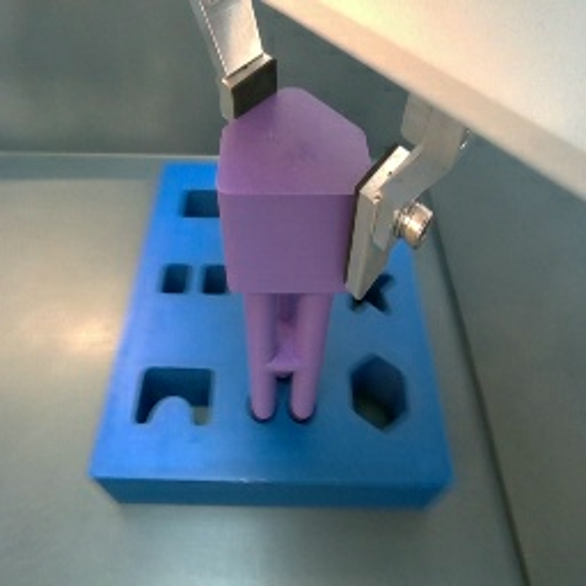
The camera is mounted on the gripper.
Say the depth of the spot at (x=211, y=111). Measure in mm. 413mm
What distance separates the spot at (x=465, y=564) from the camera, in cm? 24.7cm
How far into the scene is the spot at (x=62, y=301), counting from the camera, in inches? 13.3in
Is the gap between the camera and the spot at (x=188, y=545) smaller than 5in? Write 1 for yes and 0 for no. 0
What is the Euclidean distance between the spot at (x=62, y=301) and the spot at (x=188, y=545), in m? 0.213m
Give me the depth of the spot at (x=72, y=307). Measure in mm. 335mm
